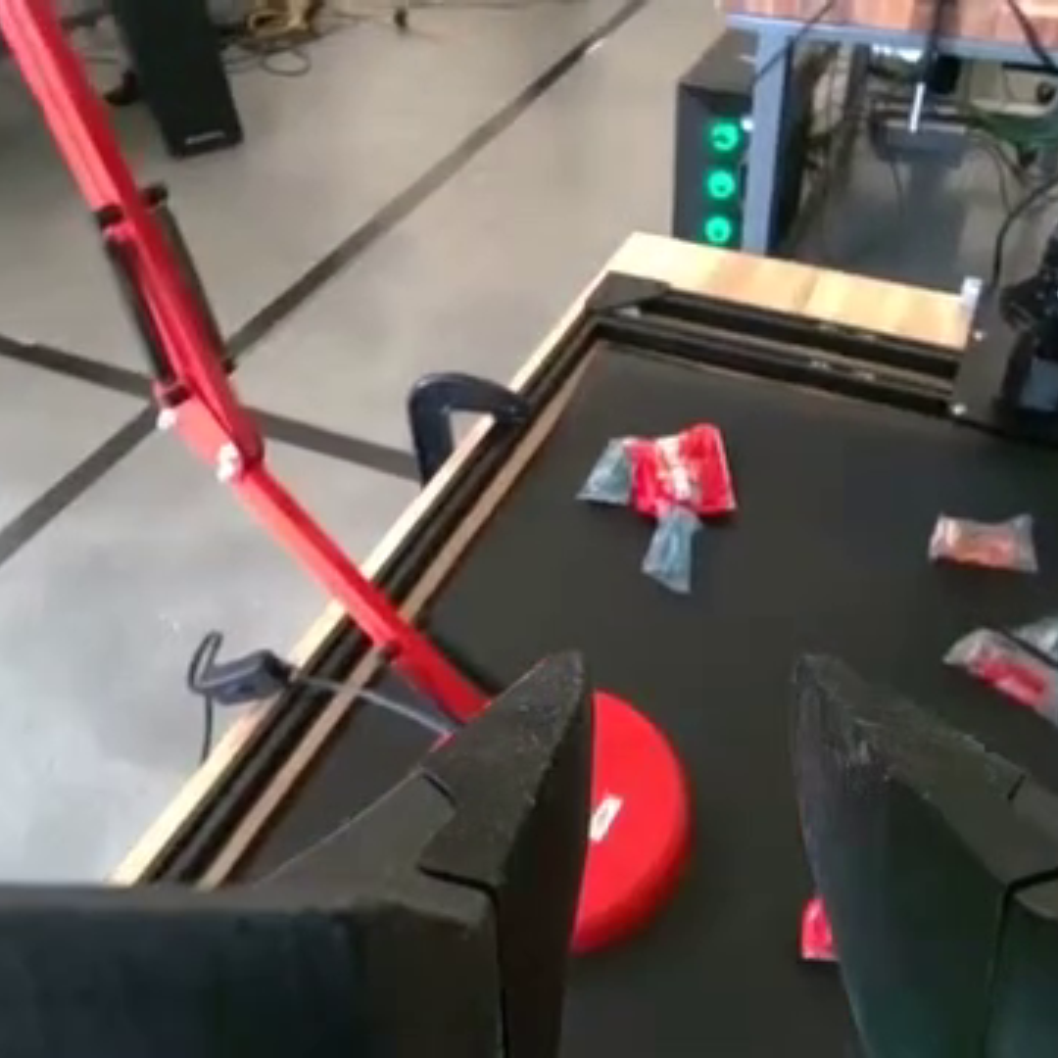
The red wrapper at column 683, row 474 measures 0.2 ft across.
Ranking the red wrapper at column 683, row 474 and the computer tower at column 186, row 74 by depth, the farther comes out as the computer tower.
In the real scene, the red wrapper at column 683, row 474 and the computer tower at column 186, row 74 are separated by 10.1 ft, point to point.
